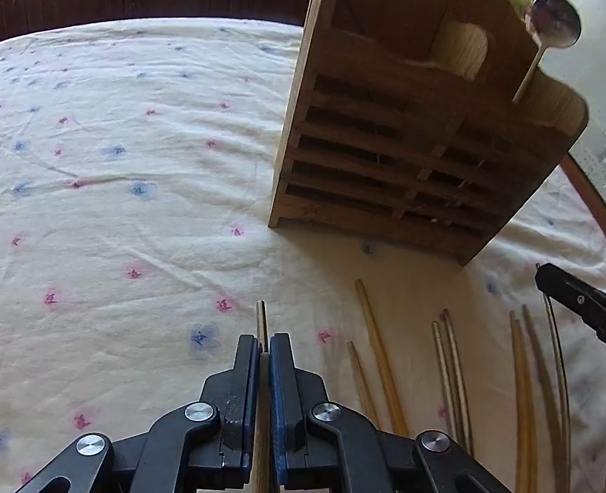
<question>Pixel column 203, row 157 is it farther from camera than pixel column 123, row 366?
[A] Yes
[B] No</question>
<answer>A</answer>
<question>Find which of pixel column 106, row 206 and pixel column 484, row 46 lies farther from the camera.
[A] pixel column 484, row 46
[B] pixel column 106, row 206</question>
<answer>B</answer>
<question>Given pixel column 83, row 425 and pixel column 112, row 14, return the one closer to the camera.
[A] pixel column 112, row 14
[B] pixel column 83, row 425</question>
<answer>B</answer>
